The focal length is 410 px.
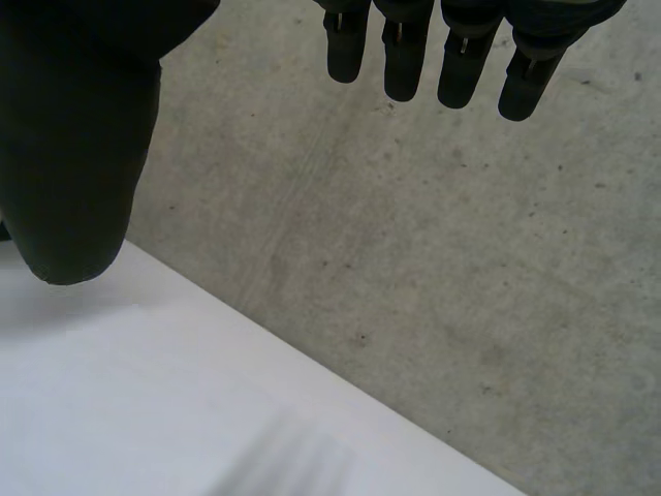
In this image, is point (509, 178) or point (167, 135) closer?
point (509, 178)

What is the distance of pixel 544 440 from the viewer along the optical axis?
1.945 ft

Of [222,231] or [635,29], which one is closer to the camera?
[635,29]

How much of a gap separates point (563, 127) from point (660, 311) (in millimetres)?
285

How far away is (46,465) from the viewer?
29.2 centimetres

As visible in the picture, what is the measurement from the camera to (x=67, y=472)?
294mm

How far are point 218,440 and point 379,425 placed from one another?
0.268 metres

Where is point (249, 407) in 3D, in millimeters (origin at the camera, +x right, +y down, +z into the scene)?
(-90, 189, 470)

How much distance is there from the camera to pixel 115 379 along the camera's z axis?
405mm

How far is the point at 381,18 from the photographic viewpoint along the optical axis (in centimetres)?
64.4

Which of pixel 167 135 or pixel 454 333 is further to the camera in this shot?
pixel 167 135

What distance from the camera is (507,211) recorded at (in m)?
0.600

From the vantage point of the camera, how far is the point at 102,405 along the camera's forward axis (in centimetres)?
36.7

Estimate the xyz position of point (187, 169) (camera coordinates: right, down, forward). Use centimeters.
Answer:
(-25.6, -13.7, 74.6)

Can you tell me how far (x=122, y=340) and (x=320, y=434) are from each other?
0.850ft

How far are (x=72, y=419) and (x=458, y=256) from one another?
0.517 metres

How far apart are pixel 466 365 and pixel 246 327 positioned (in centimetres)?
35.5

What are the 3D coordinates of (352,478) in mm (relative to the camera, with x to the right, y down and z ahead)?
(28, 254, 439)

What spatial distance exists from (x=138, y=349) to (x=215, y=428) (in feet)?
0.455

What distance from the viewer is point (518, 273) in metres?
0.597

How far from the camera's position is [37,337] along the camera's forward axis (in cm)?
41.2
